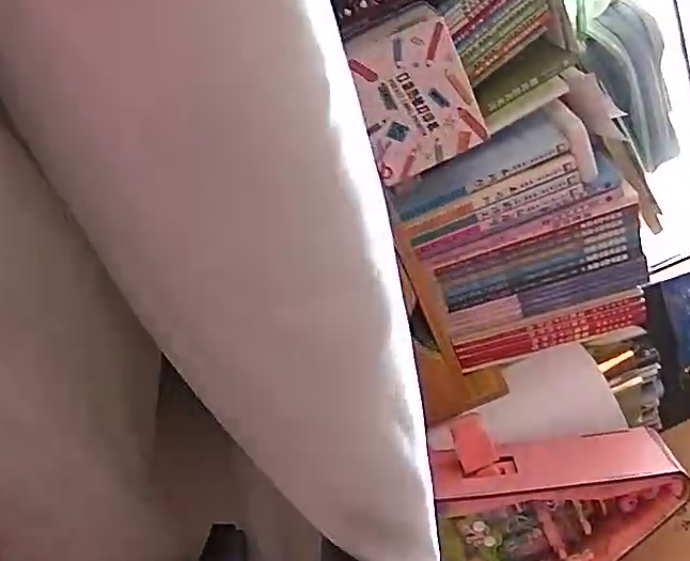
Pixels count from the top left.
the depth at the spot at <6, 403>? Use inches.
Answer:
4 inches, roughly.
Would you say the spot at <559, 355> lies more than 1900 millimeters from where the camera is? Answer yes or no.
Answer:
no
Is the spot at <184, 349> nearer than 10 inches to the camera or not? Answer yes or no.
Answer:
yes
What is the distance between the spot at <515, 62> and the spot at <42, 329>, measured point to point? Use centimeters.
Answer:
The distance is about 63 centimeters.
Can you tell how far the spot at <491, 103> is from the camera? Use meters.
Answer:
0.69 meters from the camera.
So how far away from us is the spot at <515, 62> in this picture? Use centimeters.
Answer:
About 68 centimeters from the camera.
